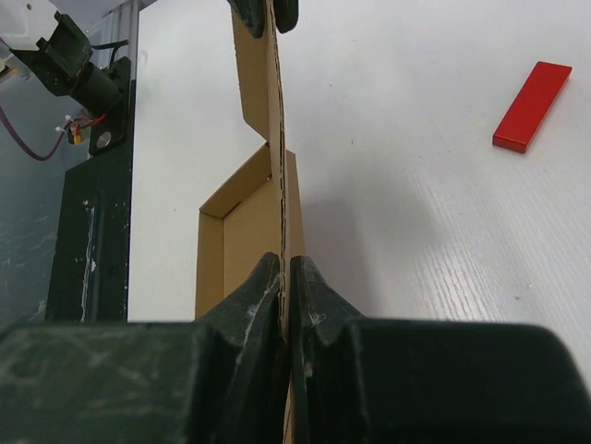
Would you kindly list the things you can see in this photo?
I can see a brown box, a red block, a white table, black gripper fingers and some robot parts with wires.
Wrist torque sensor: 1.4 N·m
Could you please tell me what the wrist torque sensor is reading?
The wrist torque sensor is reading 1.4 N·m.
What depth does the camera see the small red block at (532, 107) at (cm)?
31.1
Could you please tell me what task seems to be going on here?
Opening or closing a box
Could you estimate how far pixel (374, 265) is from the camera (cm)?
32.4
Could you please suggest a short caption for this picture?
Robot grippers handling a cardboard box
